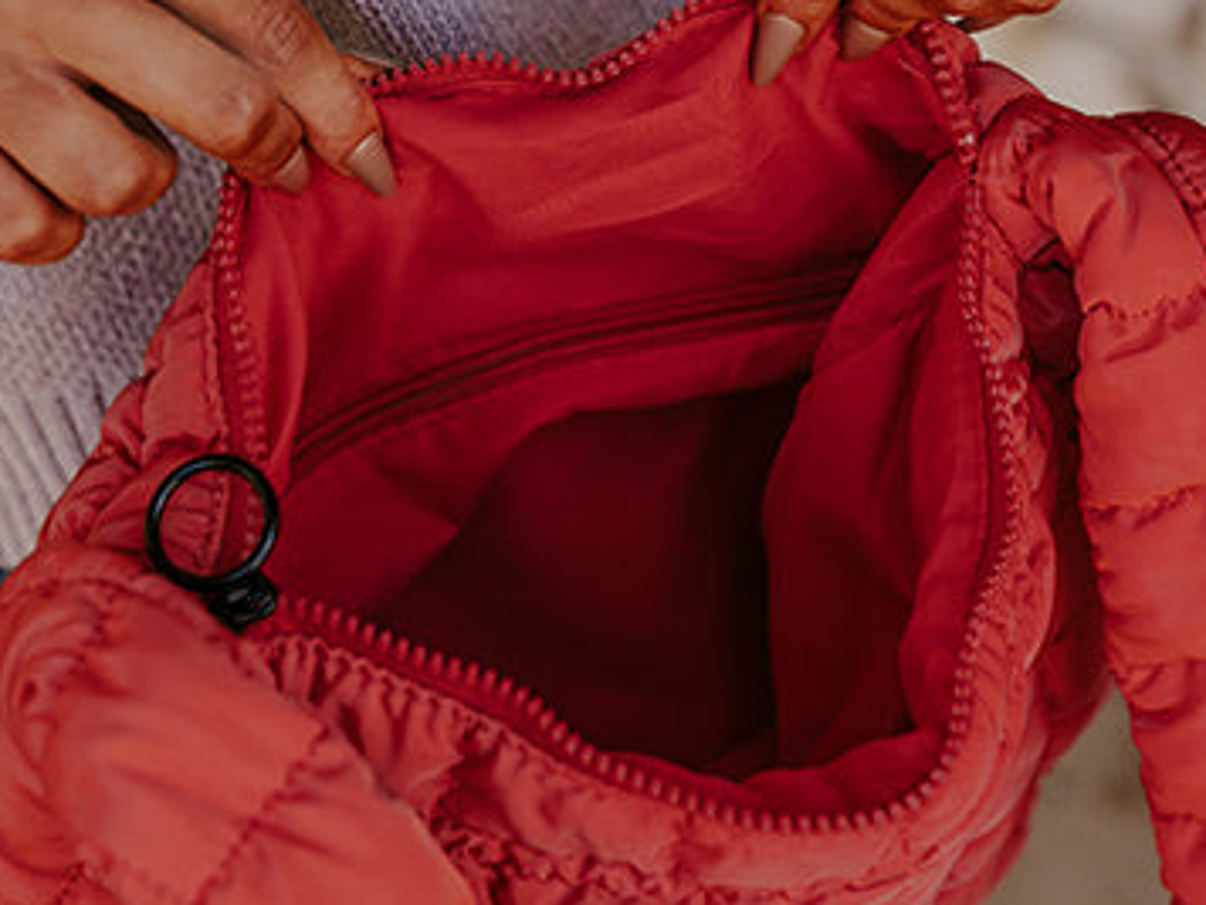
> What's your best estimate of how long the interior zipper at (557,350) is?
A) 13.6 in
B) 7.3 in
B) 7.3 in
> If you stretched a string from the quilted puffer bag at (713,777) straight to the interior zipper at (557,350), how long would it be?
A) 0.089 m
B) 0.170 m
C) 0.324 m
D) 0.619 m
B) 0.170 m
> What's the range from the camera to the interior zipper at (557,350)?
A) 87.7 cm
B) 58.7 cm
A) 87.7 cm
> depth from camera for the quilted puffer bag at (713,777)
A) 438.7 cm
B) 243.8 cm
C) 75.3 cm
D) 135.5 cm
C) 75.3 cm
